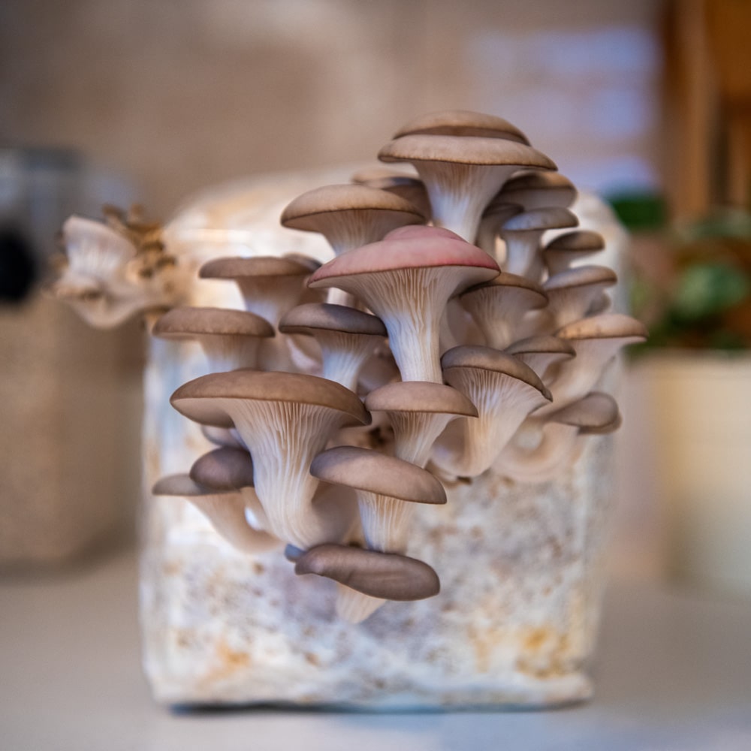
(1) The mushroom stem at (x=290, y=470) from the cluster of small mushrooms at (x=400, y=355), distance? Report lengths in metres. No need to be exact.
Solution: Approx. 0.05 m.
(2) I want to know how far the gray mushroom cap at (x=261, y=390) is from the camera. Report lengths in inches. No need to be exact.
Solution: Approx. 12 in.
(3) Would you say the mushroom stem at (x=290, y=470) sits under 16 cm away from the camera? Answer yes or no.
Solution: No.
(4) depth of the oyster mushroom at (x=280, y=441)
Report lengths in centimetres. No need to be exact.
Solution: Approx. 34 cm.
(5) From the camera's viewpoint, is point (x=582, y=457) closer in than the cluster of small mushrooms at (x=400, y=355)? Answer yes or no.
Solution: No.
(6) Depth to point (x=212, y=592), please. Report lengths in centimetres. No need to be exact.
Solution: Approx. 42 cm.
